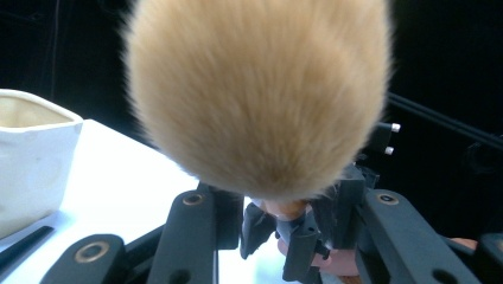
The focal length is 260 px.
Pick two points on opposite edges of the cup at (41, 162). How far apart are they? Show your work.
True size ~ 12.1 cm
Edges: (41, 97), (41, 218)
Apparent size = 218 - 97 = 121 px
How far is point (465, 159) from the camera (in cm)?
88.6
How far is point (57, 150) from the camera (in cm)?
23.1
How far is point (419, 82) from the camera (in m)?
0.86
